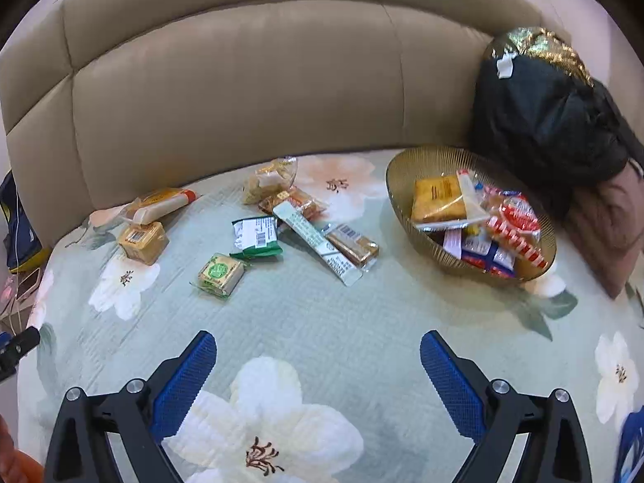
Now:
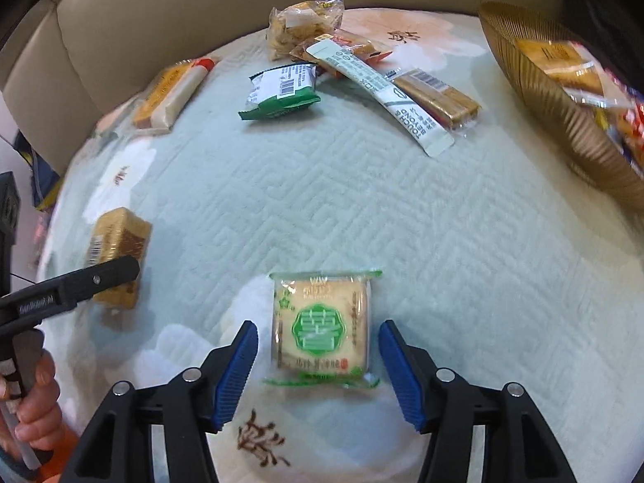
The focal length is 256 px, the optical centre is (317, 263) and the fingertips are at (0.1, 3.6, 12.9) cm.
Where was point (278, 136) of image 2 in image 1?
[255, 273]
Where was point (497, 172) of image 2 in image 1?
[387, 288]
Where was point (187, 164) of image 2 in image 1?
[189, 283]
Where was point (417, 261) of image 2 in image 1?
[340, 344]
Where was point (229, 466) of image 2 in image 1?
[241, 481]
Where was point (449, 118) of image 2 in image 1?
[359, 261]
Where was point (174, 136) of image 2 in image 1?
[175, 257]
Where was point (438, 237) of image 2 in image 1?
[351, 331]
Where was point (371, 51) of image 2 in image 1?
[314, 209]
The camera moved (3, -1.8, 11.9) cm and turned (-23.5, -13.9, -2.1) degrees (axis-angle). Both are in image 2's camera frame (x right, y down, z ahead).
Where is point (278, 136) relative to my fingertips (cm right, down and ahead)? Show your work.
Match in image 1: (255, 273)
Lens distortion: large, but it has little effect on this depth
Corrected for the turn = (255, 273) rotated by (23.5, 13.9, 2.1) degrees = (319, 163)
Shift in x = 319 - 278 = 41 px
Pixels from centre = 319 - 317 = 2 px
Depth = (focal length × move right - pixels from centre × move ahead) / shift = (256 × 3 - 2 × 11.9) / 41 = (768 - 23.8) / 41 = 744.2 / 41 = 18.2 cm
Right of the camera ≈ -3.0 cm
Down from the camera ≈ -10.0 cm
From the fingertips = (right, down, depth) - fingertips = (-3.0, -10.0, 18.2) - (0.1, 3.6, 12.9) = (-3.1, -13.6, 5.3) cm
Between the fingers? no
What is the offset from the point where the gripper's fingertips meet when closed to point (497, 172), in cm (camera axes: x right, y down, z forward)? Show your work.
Match in image 1: (387, 288)
Lens distortion: too large to triangulate
Depth by eye ≈ 12.8 cm
Right of the camera ≈ 11.7 cm
Down from the camera ≈ -5.9 cm
From the fingertips = (right, down, depth) - fingertips = (11.7, -5.9, 12.8) - (0.1, 3.6, 12.9) = (11.6, -9.5, -0.1) cm
Between the fingers? no
